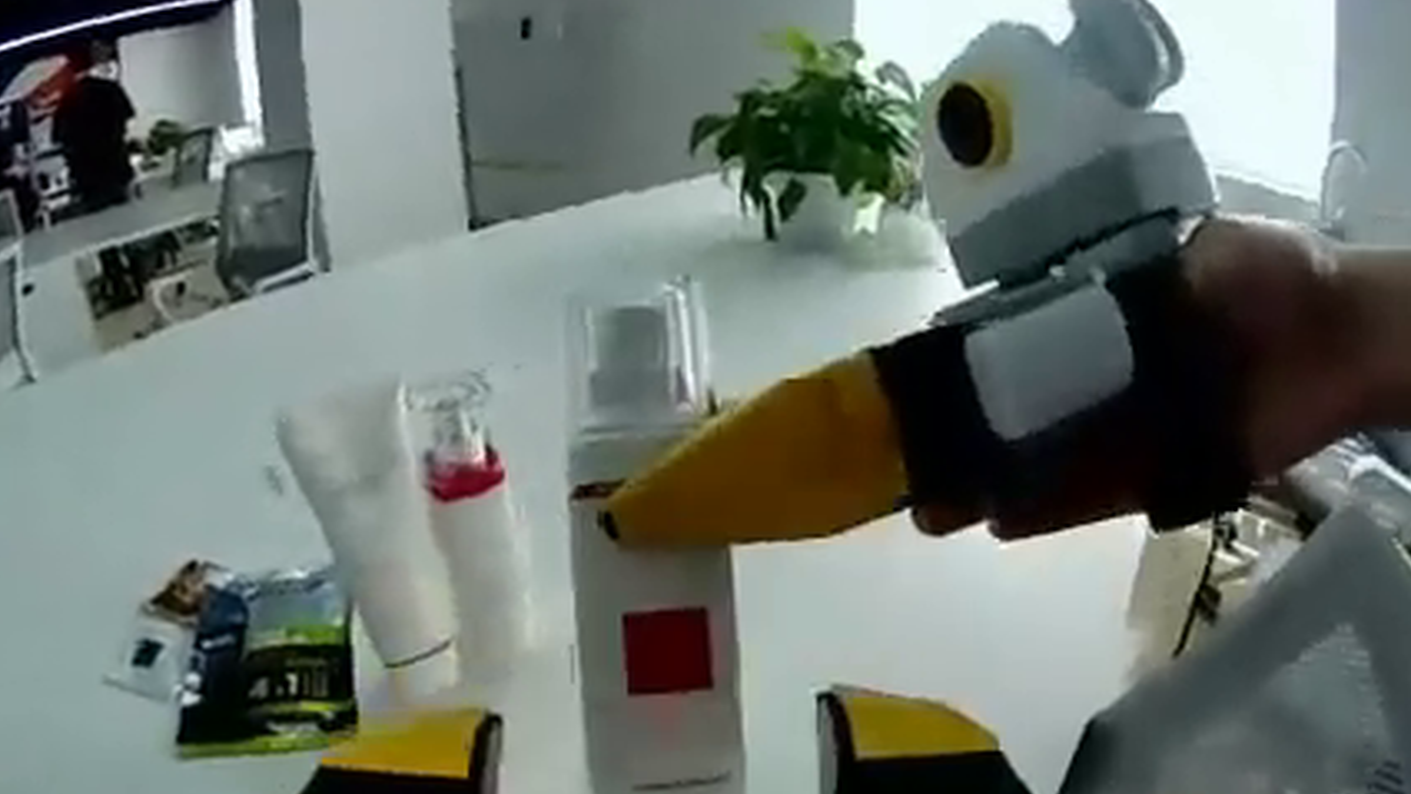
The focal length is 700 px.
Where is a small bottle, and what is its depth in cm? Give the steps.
Position in the image: (652, 609)
Endpoints: (576, 594), (732, 585)
Apparent size = sqrt((732 - 576)^2 + (594 - 585)^2) = 156 px
True size ≈ 2.7 cm
Depth = focal length * true size / apparent size = 700 * 2.7 / 156 = 12.1 cm
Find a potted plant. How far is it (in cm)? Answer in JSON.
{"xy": [815, 144], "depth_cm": 96.3}
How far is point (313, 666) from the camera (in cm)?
35.6
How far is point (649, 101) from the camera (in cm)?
299.0
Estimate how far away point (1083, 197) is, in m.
0.14
